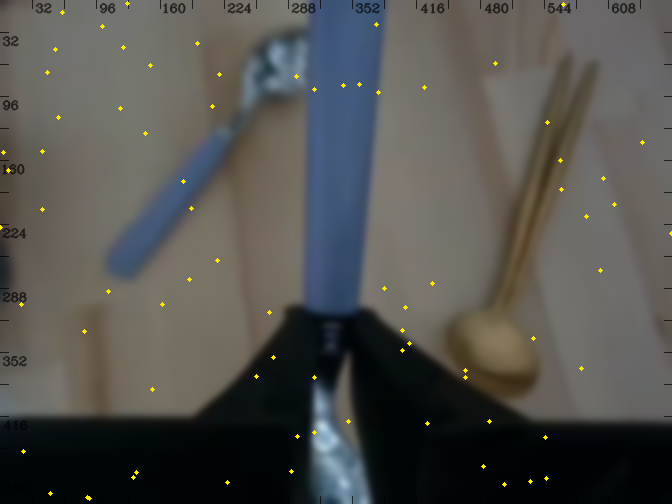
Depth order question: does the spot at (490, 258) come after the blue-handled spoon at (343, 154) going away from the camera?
Yes.
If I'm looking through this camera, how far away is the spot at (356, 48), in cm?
Estimated at 8.2 cm.
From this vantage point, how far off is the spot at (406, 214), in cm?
Estimated at 22.8 cm.
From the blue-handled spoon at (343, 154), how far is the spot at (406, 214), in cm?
My estimate is 14.2 cm.
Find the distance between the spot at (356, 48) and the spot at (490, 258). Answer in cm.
The distance is about 16.3 cm.
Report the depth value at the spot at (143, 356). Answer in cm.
That's 21.3 cm.
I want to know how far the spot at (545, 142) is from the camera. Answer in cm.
23.3 cm.
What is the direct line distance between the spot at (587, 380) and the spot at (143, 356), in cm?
My estimate is 20.7 cm.
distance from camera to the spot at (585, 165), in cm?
Depth: 23.3 cm.
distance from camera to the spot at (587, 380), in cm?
21.4 cm from the camera.
